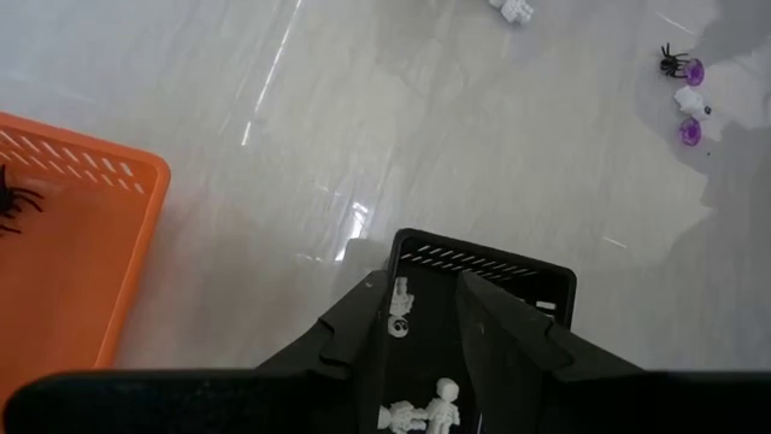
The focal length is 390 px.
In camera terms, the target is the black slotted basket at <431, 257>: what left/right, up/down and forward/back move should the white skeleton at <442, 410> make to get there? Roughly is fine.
left 8 mm, then up 92 mm, then back 10 mm
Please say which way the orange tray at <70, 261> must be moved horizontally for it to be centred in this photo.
right
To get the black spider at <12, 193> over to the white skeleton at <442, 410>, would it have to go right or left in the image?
right
